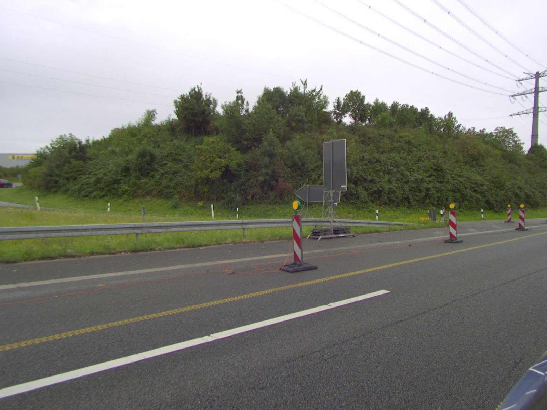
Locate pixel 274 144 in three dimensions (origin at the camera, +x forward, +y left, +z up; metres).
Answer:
(33.74, -0.07, 5.83)

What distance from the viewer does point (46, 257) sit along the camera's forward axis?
8302mm

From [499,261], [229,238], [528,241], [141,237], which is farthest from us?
[528,241]

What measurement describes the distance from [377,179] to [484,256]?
2734 cm

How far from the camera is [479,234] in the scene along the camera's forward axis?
52.8ft

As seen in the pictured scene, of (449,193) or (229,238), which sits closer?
(229,238)

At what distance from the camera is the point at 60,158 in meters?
48.2

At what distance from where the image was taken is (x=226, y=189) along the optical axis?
111ft

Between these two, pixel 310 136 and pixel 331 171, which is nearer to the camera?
pixel 331 171

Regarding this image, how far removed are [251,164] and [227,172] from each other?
2.55 meters

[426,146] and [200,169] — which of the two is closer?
[200,169]

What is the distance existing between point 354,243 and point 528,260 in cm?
484

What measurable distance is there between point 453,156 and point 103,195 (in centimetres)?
4631

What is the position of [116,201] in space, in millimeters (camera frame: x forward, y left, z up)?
(34786, 16202, 403)

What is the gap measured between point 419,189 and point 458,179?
8247 millimetres

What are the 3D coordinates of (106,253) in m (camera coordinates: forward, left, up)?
(9.14, 4.54, -1.27)

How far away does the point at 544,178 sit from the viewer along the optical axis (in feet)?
212

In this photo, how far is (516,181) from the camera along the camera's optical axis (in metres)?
52.1

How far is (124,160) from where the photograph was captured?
38.2 metres

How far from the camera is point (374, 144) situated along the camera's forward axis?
146 feet

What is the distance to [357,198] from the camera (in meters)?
34.3

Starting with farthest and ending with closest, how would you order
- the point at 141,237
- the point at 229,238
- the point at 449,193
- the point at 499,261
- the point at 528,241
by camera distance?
1. the point at 449,193
2. the point at 528,241
3. the point at 229,238
4. the point at 141,237
5. the point at 499,261

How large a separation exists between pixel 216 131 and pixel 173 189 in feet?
37.4
